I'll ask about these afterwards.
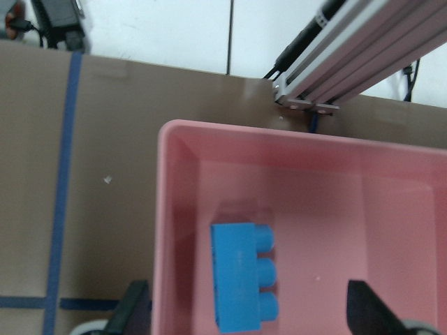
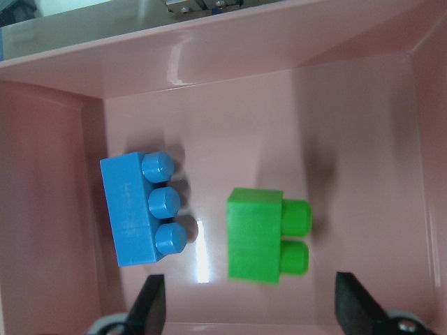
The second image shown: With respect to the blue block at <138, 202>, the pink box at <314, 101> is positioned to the right in the frame.
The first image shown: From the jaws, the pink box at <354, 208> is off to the right as seen in the photo.
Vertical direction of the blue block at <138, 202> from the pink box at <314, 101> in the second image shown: down
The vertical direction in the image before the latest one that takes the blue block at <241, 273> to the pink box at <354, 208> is up.
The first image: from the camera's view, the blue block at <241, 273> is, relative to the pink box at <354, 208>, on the left.
